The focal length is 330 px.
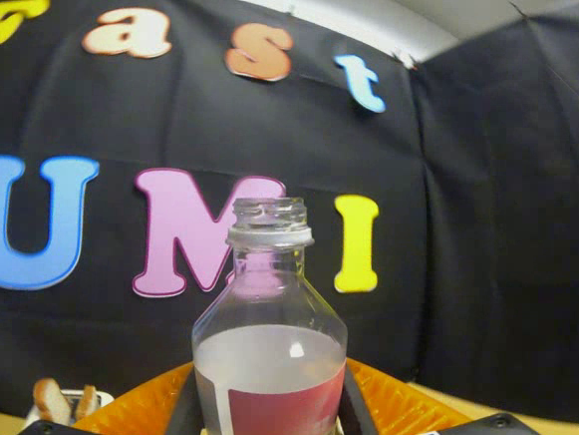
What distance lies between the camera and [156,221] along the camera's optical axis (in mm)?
617

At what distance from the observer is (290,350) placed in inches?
3.94

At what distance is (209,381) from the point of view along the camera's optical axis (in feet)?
0.328

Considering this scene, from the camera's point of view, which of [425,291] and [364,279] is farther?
[425,291]

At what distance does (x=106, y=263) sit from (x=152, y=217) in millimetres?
143

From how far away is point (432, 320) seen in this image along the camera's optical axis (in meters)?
0.981

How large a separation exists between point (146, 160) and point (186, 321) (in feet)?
1.283

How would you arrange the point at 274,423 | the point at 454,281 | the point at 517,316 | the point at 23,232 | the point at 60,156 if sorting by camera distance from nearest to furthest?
1. the point at 274,423
2. the point at 23,232
3. the point at 60,156
4. the point at 517,316
5. the point at 454,281

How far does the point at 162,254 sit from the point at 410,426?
60.5 cm

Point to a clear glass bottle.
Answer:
(268, 355)

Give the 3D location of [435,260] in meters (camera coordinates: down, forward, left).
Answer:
(0.164, 1.021, -0.497)

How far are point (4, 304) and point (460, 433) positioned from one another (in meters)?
0.696

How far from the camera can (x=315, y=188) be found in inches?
32.97

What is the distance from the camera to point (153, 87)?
26.02 inches

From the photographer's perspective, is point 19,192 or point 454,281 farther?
point 454,281

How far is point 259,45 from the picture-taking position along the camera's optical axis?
85.1cm

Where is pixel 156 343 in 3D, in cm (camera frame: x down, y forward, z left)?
(28.6, 56.5, 26.2)

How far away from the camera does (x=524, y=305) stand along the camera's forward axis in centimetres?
76.8
